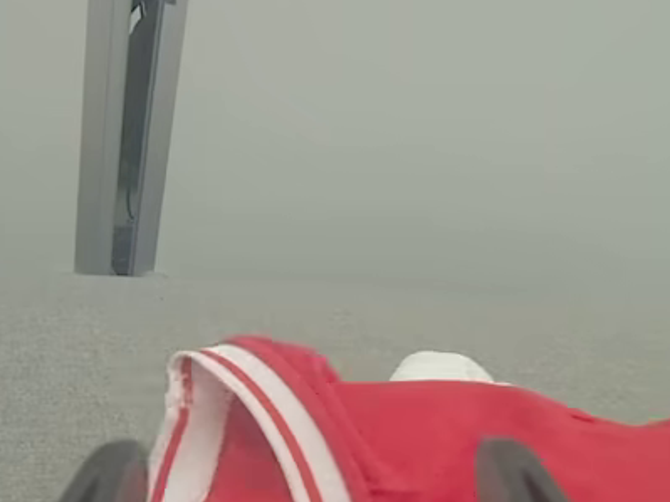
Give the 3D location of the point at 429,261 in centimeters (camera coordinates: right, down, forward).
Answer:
(9.5, 1.1, 84.1)

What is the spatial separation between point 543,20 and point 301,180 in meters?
0.253

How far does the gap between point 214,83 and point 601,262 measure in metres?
0.458

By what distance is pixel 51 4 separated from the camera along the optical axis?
2.094 ft

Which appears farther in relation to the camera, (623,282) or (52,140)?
(623,282)

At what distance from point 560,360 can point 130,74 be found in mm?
425

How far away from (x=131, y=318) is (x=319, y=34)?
1.300 ft

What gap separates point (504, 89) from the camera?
790mm

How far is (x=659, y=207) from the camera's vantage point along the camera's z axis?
2.945 feet

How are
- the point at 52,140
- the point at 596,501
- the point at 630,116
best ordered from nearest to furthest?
1. the point at 596,501
2. the point at 52,140
3. the point at 630,116

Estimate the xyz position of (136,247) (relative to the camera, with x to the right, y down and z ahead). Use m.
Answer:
(-0.176, -0.003, 0.747)

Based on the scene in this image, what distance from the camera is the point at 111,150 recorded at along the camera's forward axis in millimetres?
700

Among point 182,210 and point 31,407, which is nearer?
point 31,407

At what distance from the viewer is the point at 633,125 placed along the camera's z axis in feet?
2.774

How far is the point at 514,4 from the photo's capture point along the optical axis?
0.761m

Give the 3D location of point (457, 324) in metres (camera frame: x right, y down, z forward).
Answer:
(0.070, 0.041, 0.468)

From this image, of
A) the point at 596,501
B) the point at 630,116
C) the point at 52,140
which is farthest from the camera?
the point at 630,116

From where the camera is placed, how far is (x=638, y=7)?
2.609ft

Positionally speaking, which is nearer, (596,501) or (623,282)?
(596,501)

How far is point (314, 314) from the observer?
441mm

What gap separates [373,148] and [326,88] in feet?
0.234

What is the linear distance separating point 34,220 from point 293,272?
236 mm

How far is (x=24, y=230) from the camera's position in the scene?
2.276 feet
